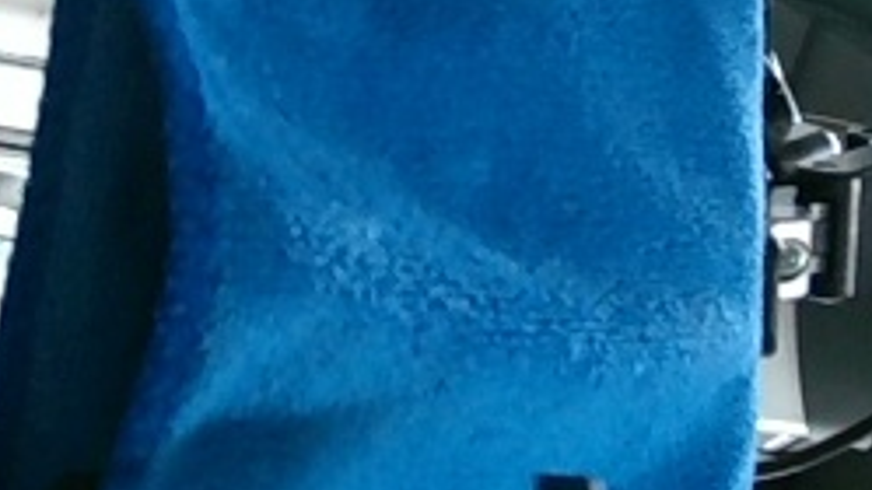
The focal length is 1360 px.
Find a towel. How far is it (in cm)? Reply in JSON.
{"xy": [400, 281], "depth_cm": 15.0}
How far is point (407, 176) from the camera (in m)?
0.157
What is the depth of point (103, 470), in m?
0.145
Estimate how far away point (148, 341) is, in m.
0.143
